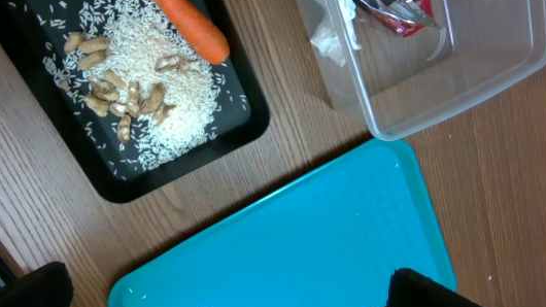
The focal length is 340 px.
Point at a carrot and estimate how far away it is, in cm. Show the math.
Pixel: (201, 33)
Opposite edges: (173, 24), (193, 6)
Span in pixels = √((193 − 173)² + (24 − 6)²) = 27 px
Actual span ≈ 2.4 cm
Distance = focal length × actual span / span in pixels = 340 × 2.4 / 27 = 30.2 cm
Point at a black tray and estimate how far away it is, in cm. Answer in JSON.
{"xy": [121, 180], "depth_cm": 35.9}
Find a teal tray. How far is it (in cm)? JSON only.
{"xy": [274, 280], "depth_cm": 43.2}
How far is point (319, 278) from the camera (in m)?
0.444
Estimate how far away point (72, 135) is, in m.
0.326
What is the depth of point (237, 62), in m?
0.338
